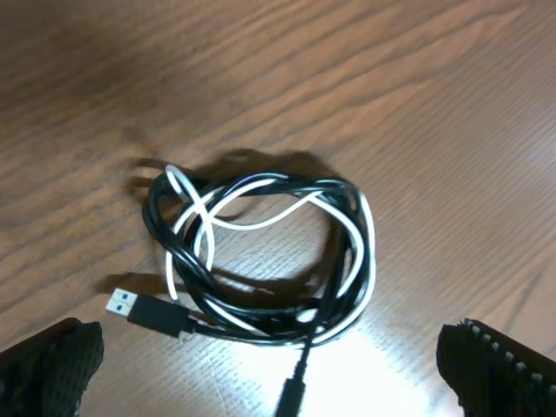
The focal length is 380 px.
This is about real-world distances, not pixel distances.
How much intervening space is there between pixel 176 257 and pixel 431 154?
18.1 centimetres

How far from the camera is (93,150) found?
0.187m

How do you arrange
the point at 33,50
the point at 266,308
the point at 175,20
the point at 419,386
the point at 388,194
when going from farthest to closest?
the point at 419,386
the point at 388,194
the point at 266,308
the point at 175,20
the point at 33,50

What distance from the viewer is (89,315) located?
0.193 m

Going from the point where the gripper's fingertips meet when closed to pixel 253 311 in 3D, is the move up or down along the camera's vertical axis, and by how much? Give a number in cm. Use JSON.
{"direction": "down", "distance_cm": 2.1}

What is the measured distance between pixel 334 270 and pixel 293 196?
5.1 cm

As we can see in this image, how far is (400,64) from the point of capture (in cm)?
24.3

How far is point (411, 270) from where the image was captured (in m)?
0.260

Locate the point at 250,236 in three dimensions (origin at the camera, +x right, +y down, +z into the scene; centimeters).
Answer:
(-1.6, 1.6, 21.9)

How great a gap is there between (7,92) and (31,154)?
0.030 m

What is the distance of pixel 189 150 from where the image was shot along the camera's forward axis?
0.666ft

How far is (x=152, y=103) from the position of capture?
19.5 cm

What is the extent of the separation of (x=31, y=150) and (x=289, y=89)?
0.138 m

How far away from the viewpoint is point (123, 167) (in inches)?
7.58

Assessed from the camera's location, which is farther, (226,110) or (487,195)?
(487,195)

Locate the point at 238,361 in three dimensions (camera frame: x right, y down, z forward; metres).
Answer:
(-0.024, 0.091, 0.223)

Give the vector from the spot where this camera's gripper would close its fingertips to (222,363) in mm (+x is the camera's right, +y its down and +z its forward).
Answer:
(-30, 57, 125)

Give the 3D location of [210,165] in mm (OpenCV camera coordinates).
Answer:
(-37, -24, 207)

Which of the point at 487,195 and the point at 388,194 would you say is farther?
the point at 487,195

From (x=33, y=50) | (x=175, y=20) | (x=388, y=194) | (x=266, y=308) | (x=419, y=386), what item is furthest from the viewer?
(x=419, y=386)

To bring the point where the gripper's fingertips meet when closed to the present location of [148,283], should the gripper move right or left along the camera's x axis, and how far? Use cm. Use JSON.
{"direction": "left", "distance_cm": 6.7}

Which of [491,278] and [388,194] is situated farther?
[491,278]

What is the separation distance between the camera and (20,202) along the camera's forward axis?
0.178m

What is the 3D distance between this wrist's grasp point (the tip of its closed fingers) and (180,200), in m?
0.124

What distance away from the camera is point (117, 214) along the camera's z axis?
0.635 feet

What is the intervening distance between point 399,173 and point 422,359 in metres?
0.135

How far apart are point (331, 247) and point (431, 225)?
7.8 cm
